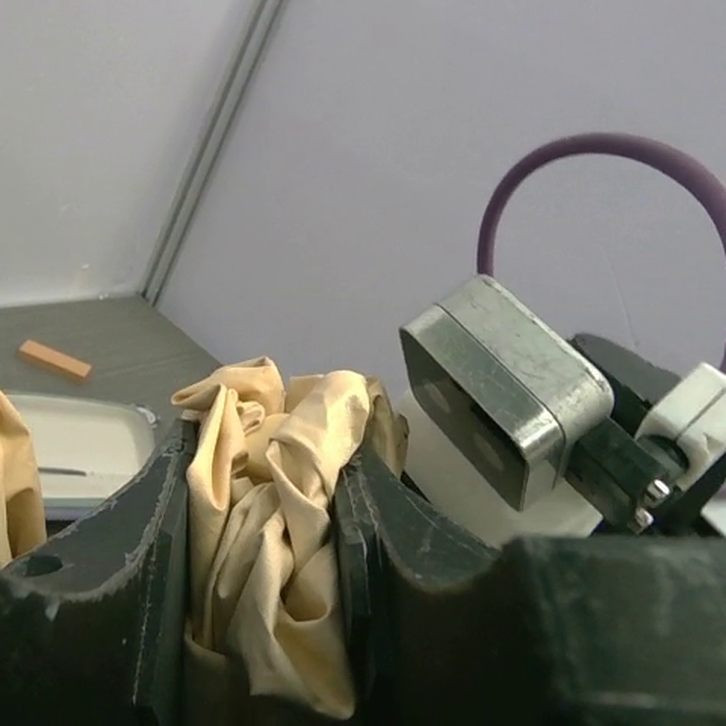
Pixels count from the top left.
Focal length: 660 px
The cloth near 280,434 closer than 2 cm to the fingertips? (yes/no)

No.

